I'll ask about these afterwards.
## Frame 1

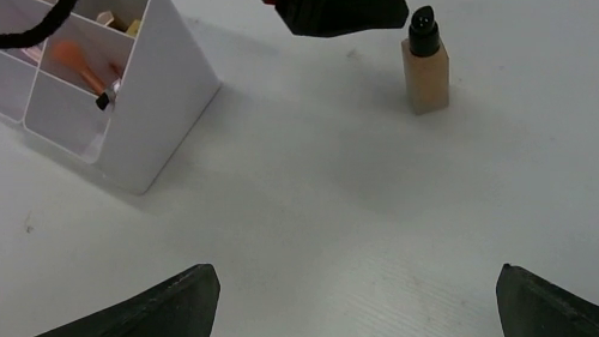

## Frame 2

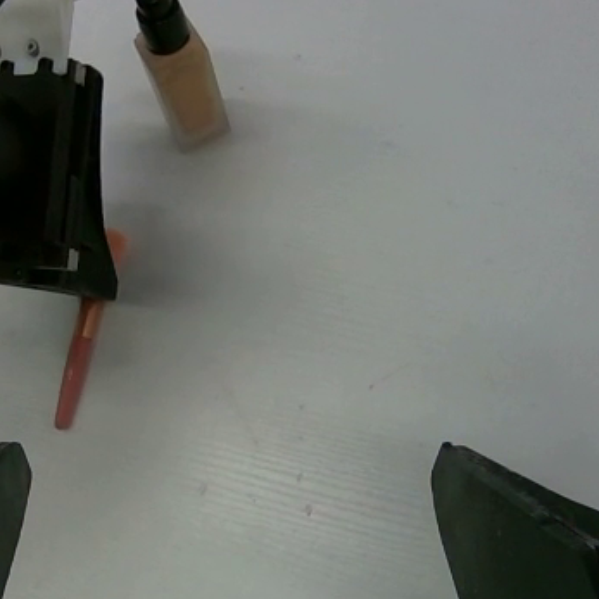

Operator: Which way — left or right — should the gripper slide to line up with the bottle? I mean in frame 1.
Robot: Right.
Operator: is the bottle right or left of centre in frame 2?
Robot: Left.
